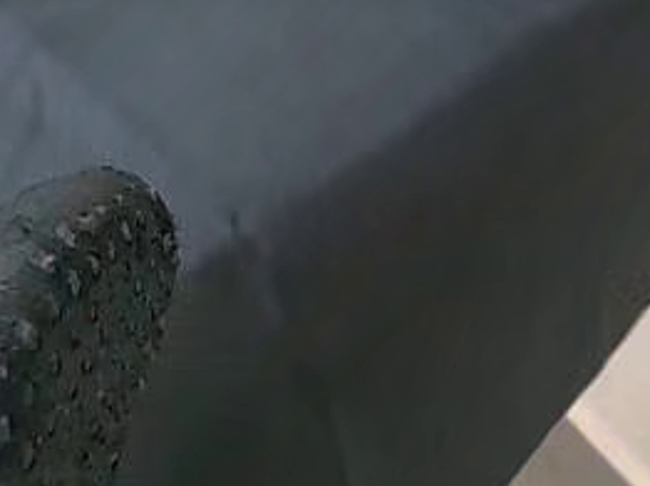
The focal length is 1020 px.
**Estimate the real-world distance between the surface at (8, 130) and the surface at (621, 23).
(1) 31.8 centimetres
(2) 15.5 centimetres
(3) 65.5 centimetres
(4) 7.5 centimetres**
(2)

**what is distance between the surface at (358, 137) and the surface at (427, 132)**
1.7 centimetres

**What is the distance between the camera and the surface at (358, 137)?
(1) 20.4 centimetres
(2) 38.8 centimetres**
(1)

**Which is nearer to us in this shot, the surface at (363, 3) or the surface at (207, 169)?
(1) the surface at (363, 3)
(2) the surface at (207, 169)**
(2)

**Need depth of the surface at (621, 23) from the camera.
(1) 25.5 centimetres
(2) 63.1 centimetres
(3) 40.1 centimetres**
(1)

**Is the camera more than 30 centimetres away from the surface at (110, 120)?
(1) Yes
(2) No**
(2)

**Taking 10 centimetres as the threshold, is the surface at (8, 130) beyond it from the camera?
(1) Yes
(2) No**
(1)

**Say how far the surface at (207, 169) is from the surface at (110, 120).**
2.1 centimetres

